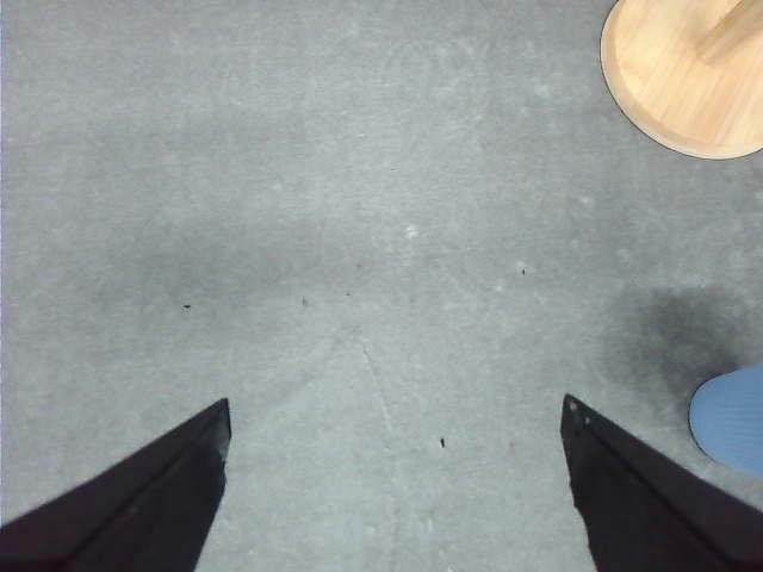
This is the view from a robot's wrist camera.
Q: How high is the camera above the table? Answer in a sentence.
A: The camera is at 35.1 centimetres.
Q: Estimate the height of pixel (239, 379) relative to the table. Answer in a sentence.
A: Its height is 0.0 centimetres.
